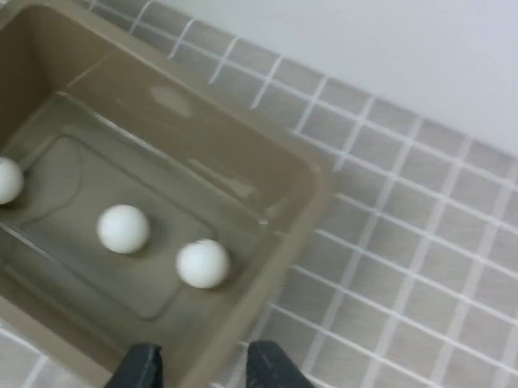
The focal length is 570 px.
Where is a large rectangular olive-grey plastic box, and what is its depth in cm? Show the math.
Position in the image: (174, 107)
Edge pixels: (0, 317), (172, 62)
Apparent size = √((172 - 0)² + (317 - 62)²) = 308 px
Actual size ≈ 23.1 cm
Depth = focal length × actual size / apparent size = 570 × 23.1 / 308 = 42.8 cm
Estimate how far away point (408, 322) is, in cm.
48.1
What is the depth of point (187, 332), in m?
0.47
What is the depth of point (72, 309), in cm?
47.5
